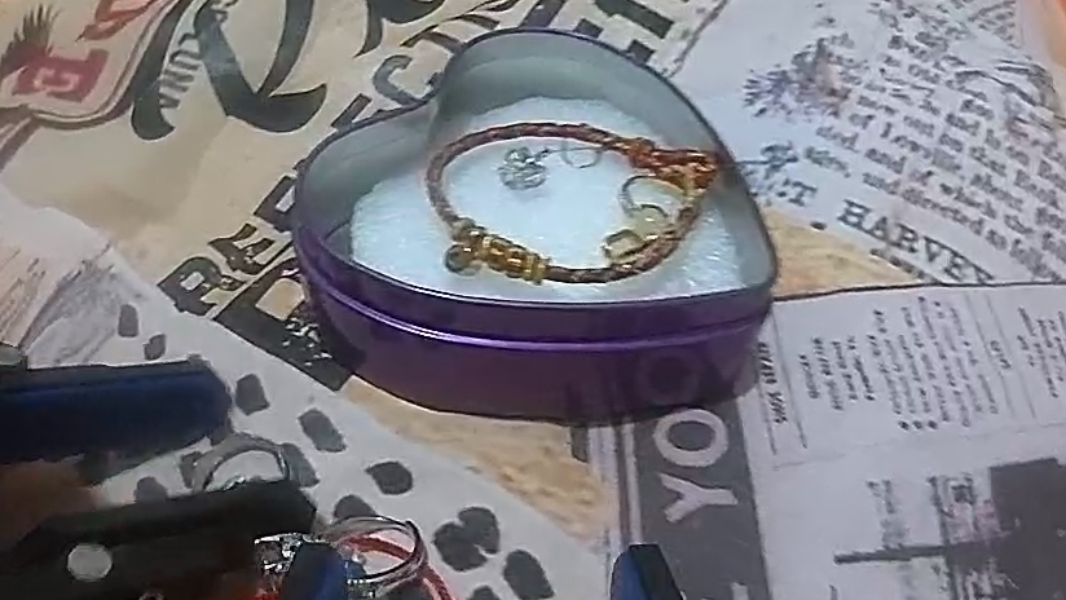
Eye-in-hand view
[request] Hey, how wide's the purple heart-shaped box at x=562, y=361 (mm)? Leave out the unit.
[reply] 98
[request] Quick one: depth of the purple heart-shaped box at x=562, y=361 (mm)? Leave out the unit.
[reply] 156
